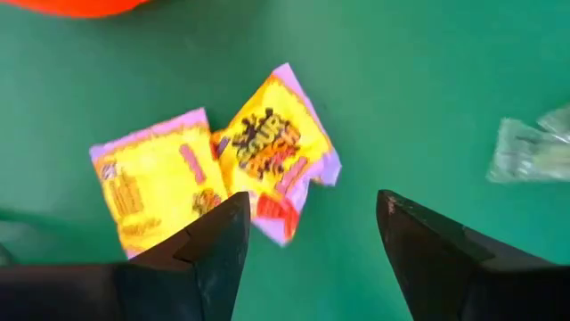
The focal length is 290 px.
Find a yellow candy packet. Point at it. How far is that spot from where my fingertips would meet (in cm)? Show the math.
Where the fingertips would meet: at (311, 209), depth ~ 10.9 cm
Yellow candy packet: at (157, 168), depth ~ 17.1 cm
Forward = object depth - fingertip depth = 17.1 - 10.9 = 6.2 cm
Right of the fingertips ~ -8.5 cm
Down from the fingertips ~ -1.3 cm
Distance = sqrt(forward**2 + right**2 + down**2) = sqrt(6.2**2 + (-8.5)**2 + (-1.3)**2) = 10.6 cm
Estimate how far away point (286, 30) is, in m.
0.170
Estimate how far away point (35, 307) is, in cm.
3.6
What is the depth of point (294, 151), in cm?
16.4
